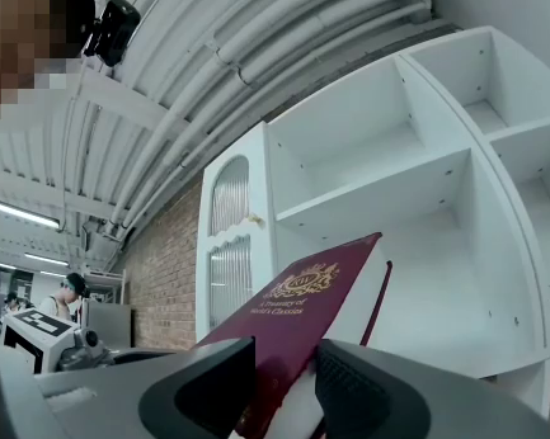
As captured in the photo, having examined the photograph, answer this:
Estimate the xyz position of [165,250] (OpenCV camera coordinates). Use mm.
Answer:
(-986, 256, 1602)

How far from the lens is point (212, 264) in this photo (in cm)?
50.8

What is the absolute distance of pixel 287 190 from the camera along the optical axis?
1.669 feet

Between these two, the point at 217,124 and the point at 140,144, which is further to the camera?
the point at 140,144

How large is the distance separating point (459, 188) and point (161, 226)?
7.186 feet

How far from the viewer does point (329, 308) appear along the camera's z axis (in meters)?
0.105

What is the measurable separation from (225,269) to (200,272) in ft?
0.364

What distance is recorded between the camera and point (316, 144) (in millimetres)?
612

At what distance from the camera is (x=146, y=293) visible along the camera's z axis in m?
1.708

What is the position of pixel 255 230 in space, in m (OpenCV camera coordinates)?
(-0.042, 0.023, 0.419)

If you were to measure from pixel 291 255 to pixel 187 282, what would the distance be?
3.447 feet

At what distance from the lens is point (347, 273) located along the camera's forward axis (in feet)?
0.416

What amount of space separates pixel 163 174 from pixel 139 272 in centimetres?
133.7

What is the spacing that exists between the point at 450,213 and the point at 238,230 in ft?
1.750

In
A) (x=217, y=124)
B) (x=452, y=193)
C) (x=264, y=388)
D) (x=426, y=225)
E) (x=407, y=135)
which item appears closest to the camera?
(x=264, y=388)

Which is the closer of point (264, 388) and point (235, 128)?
point (264, 388)

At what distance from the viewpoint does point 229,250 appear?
475 mm

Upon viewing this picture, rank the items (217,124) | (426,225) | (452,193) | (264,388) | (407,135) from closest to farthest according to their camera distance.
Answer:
(264,388) → (452,193) → (426,225) → (407,135) → (217,124)

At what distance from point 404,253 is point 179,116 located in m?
1.371

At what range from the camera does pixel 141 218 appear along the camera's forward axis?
2.298 metres

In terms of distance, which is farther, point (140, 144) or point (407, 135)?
point (140, 144)

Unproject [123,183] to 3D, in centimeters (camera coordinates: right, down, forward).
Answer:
(-188.7, -50.7, 211.4)

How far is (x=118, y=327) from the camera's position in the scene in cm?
163.2
